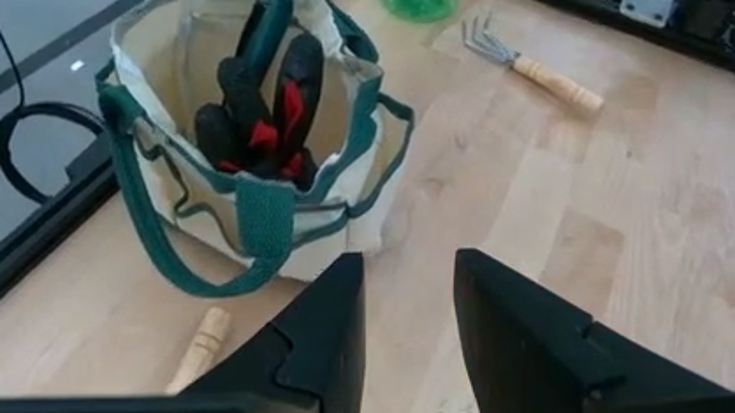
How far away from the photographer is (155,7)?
1.055ft

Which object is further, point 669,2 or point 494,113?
point 669,2

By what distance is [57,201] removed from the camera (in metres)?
0.385

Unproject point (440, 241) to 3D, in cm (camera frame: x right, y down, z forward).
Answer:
(5.3, 2.5, 42.4)

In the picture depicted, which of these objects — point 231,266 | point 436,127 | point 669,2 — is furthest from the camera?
point 669,2

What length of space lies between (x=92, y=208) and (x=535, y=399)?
15.51 inches

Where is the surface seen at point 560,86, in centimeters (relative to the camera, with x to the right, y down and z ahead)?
(18.0, -11.3, 53.1)

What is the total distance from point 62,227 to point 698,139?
0.539 m

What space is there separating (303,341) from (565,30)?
0.621 m

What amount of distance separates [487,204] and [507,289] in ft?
1.216

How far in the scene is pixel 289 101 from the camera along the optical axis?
1.014 feet

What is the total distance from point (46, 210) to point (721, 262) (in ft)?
1.620

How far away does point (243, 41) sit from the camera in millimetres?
359

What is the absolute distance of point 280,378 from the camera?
2.45 inches

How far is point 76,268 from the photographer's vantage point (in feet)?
1.236

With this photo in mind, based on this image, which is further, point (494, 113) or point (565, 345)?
point (494, 113)

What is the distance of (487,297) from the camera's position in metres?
0.086

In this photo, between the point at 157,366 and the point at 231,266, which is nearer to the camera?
the point at 157,366

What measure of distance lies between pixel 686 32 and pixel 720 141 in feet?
0.484

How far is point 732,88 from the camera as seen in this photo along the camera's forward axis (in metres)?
0.581

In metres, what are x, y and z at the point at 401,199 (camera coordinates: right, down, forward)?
(0.026, -0.006, 0.444)

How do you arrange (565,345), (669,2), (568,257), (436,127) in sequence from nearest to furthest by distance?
(565,345)
(568,257)
(436,127)
(669,2)

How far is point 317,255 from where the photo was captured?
1.060ft
